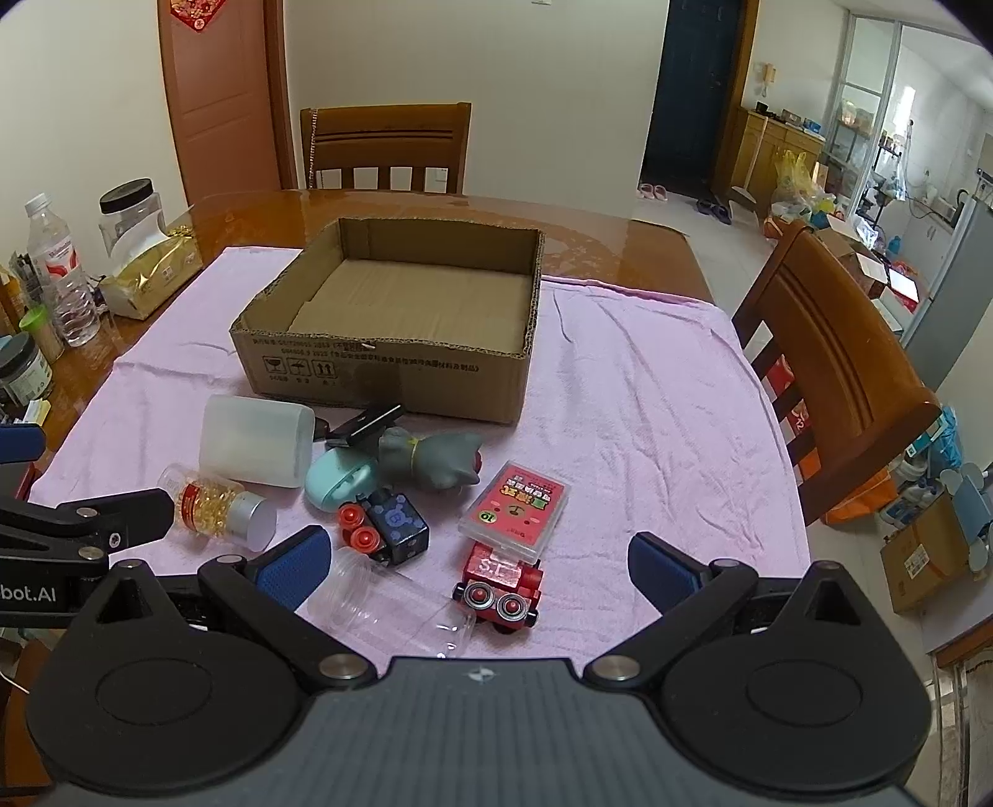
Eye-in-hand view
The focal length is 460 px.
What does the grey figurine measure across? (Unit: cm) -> 3.8
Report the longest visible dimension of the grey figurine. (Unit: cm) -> 7.0
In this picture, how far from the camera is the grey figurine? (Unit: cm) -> 30.8
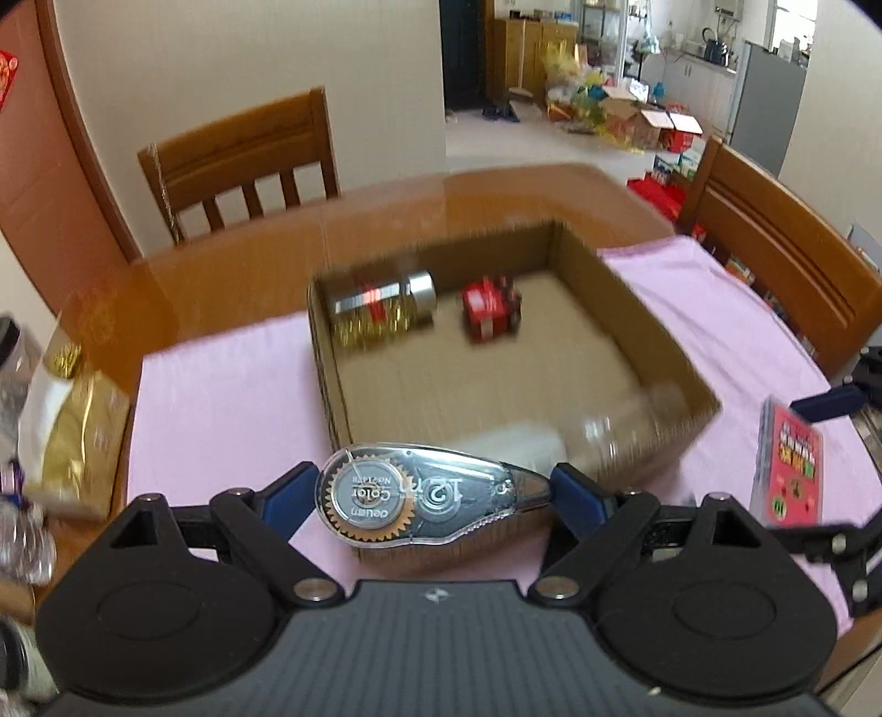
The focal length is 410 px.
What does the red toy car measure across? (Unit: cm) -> 5.2
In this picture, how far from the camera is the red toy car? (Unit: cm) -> 34.5
